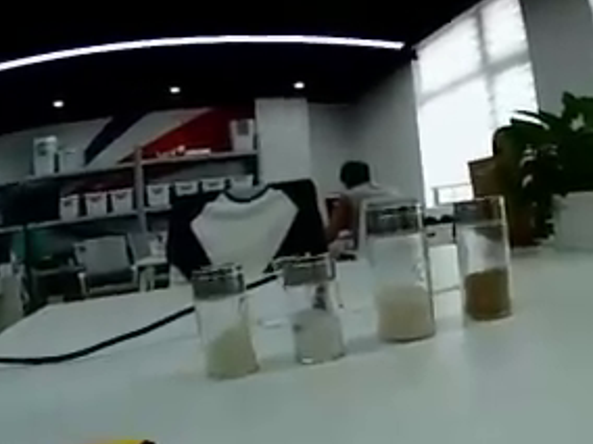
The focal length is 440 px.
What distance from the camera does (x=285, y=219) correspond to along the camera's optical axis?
124.2 cm

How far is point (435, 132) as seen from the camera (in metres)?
4.060

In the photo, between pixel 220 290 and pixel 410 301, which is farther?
pixel 410 301

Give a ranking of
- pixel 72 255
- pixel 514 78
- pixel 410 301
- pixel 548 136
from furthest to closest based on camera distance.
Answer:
pixel 72 255 → pixel 514 78 → pixel 548 136 → pixel 410 301

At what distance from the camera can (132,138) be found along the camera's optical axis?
16.773 feet

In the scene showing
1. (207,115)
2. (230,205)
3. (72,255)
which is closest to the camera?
(230,205)

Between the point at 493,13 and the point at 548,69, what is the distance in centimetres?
84.2

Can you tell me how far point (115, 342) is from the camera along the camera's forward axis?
1.454ft

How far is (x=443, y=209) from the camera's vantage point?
399.9cm

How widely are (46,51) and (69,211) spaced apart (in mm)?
1980

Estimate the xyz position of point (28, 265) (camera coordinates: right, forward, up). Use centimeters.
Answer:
(-224.1, 311.5, -30.0)

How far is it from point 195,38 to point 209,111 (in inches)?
71.80

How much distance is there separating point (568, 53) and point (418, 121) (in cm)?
203.3

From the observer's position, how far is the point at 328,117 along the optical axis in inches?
219.72

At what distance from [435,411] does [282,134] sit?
5265mm

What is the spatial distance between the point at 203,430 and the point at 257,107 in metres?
5.297

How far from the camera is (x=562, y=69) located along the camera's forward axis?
242.7 cm

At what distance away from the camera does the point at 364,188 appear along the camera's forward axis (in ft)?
9.536

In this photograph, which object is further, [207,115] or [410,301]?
[207,115]

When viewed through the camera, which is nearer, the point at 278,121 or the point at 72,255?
the point at 72,255

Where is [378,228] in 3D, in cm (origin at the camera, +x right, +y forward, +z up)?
(7.1, 37.4, -0.5)

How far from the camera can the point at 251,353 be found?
33.8 centimetres

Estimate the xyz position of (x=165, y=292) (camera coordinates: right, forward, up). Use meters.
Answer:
(-0.307, 0.980, -0.156)
